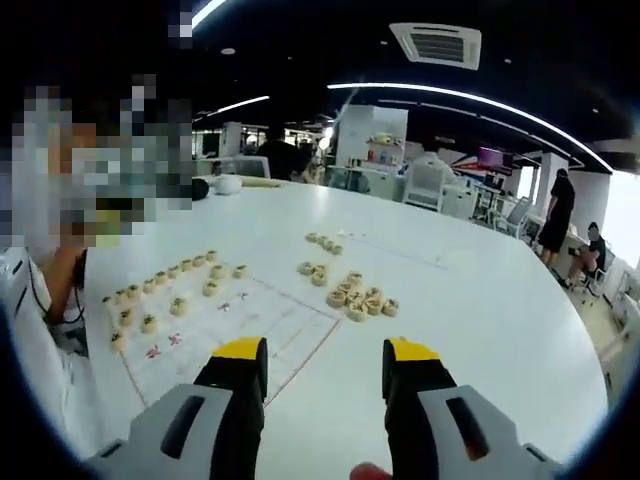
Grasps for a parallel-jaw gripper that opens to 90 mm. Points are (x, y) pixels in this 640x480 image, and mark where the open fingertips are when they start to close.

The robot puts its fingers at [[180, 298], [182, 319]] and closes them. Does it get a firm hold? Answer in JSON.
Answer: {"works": true}

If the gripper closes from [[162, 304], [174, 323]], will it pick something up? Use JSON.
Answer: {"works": false, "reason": "misses"}

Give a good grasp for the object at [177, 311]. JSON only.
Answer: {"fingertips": [[170, 303], [190, 311]]}

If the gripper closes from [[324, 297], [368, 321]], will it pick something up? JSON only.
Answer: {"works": true}

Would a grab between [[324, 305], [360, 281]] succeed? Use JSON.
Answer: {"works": false, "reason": "blocked"}

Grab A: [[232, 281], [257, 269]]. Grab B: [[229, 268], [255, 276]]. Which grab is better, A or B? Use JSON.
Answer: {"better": "B", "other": "slips"}

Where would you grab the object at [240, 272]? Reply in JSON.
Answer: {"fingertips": [[231, 270], [251, 275]]}

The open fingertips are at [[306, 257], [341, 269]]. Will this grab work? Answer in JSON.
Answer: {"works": false, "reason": "misses"}

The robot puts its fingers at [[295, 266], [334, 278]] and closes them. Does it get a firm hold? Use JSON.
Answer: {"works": true}

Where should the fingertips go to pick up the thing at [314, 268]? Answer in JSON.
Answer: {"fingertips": [[290, 272], [334, 275]]}

